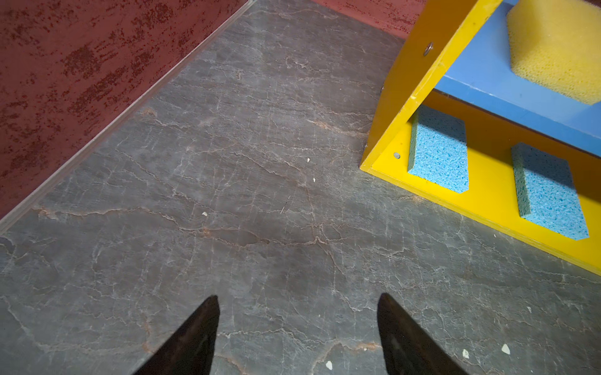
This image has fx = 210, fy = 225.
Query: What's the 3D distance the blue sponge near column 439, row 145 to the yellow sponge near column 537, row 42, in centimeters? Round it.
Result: roughly 14 centimeters
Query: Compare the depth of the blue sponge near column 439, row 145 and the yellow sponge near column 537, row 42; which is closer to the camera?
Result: That's the yellow sponge.
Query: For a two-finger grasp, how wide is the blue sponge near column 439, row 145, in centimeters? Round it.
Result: I'd put it at 8 centimeters.
